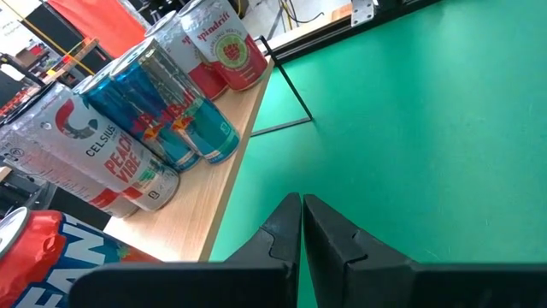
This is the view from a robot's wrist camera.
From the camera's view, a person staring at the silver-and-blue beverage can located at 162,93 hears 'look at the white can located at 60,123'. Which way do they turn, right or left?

Left.

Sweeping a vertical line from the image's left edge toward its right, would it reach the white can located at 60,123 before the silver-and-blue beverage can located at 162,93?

Yes.

